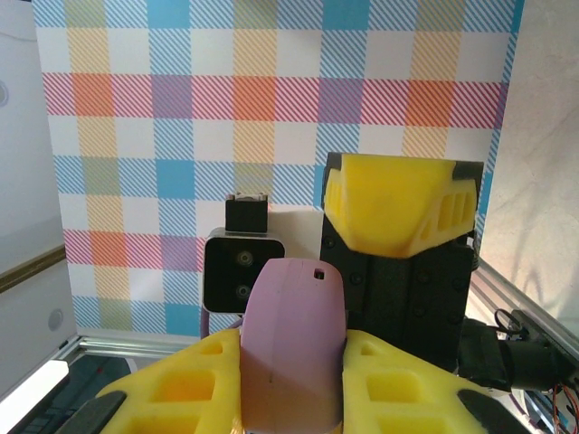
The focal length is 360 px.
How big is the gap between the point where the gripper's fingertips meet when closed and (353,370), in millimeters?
26

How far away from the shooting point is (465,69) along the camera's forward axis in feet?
2.221

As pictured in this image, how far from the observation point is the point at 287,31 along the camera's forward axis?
690 mm

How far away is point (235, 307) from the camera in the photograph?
183mm

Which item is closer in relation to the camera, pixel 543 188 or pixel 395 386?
pixel 395 386

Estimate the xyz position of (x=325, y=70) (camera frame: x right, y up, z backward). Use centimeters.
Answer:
(7.9, 29.2, -70.2)

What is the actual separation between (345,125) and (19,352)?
1639 millimetres

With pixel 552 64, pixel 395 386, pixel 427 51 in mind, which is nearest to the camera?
pixel 395 386

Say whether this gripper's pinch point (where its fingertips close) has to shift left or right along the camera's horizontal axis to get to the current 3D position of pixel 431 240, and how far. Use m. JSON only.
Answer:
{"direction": "right", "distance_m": 0.041}

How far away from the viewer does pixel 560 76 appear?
0.492m

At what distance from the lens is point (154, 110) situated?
0.755m

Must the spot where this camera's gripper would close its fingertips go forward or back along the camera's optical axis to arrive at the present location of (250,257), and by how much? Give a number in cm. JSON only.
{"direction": "forward", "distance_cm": 8.6}

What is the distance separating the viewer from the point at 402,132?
71.6cm

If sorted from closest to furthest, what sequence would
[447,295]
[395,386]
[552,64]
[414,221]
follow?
[395,386], [414,221], [447,295], [552,64]

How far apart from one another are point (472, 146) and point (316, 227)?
64.6cm

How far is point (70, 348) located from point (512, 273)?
980 millimetres

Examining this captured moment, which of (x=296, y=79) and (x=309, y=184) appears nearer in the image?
(x=296, y=79)

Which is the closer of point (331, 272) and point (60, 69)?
point (331, 272)

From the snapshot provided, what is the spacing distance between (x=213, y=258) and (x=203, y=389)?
0.384ft

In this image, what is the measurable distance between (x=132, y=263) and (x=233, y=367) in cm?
86.3

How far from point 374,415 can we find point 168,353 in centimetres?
92.6

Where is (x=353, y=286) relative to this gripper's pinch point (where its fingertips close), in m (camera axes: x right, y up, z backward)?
(0.031, 0.002, -0.079)

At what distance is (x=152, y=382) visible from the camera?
0.225 ft

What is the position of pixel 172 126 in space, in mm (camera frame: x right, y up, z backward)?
(-242, 197, -759)

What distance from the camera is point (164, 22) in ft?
2.316

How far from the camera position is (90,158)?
798mm

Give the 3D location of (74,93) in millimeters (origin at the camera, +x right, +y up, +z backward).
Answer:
(-455, 270, -761)
